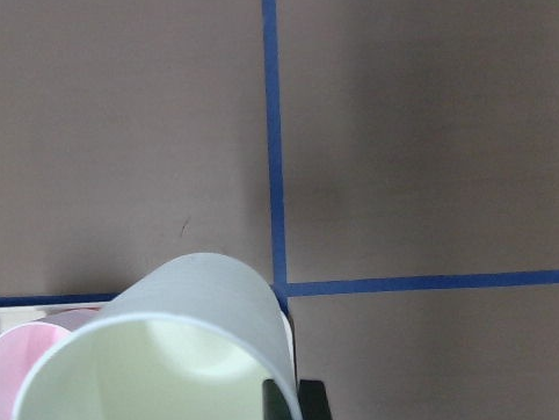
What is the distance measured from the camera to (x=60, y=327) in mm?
374

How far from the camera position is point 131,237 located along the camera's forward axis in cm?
42.3

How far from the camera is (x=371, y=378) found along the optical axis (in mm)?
429

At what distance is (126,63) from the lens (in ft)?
1.372

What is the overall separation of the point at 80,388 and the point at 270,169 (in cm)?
27.1

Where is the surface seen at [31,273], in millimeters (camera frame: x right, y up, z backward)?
(-199, -51, -423)

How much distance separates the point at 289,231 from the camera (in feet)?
1.393

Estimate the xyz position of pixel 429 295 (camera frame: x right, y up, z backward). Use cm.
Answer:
(11.8, -6.7, -42.7)

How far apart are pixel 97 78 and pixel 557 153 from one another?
0.363 m

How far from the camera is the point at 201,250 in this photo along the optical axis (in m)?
0.424

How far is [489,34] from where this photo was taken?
421 millimetres

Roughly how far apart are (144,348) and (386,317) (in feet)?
0.850

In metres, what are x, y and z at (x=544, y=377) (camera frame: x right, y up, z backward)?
(0.210, -0.133, -0.430)

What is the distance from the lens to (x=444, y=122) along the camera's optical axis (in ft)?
1.387

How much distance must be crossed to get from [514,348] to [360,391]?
126 mm

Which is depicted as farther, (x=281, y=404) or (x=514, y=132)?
(x=514, y=132)

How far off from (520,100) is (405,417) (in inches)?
10.42

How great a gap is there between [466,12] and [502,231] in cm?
17.2

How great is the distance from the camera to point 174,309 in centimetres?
13.9

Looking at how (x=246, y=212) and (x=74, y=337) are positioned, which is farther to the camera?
(x=246, y=212)
